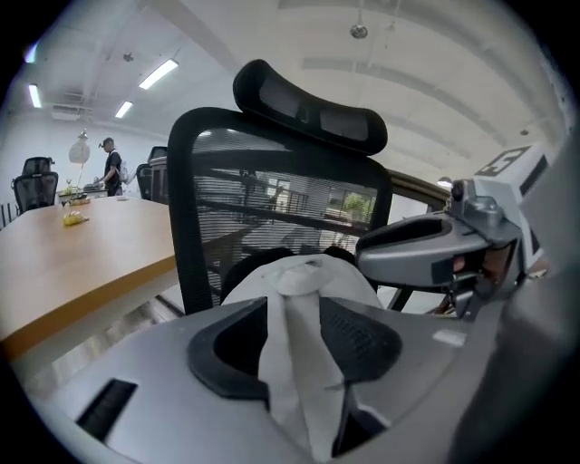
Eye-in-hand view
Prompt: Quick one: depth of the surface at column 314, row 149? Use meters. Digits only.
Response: 0.255

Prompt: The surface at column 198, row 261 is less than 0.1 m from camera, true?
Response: No.

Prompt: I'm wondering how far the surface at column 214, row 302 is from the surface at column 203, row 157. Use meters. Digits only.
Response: 0.232

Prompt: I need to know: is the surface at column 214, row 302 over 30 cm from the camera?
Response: No.

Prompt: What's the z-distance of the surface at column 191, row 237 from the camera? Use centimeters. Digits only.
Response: 17.6

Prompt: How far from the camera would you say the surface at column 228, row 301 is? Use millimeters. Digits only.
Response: 162

